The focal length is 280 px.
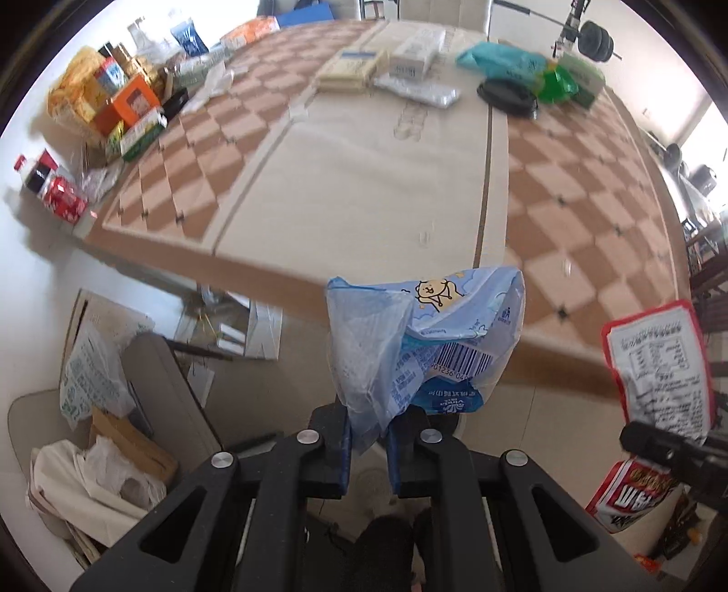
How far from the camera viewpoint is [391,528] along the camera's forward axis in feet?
1.77

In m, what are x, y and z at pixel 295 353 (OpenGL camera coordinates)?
(-0.218, -0.145, -0.864)

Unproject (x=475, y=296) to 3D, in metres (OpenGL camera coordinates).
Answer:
(0.035, 0.003, -0.083)

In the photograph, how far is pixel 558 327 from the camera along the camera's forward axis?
0.537 ft

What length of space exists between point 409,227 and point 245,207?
13.8 centimetres

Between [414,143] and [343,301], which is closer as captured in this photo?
[343,301]

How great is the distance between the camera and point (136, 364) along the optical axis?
47.0 centimetres

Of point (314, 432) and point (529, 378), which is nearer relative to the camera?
point (314, 432)

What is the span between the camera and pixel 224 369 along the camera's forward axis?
0.87 meters

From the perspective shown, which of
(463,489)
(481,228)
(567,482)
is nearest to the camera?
(463,489)

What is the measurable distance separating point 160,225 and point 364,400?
278 millimetres

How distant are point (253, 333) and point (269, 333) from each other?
0.190 feet

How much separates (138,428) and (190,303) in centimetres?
53.9

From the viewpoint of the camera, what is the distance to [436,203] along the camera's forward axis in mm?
199

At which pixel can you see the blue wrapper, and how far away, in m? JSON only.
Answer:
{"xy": [423, 346], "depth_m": 0.079}

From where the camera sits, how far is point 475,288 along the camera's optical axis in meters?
0.09

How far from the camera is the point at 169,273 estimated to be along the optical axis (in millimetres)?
207

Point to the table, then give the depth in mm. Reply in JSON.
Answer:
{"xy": [364, 191], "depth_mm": 207}

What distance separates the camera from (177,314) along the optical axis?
0.83 meters
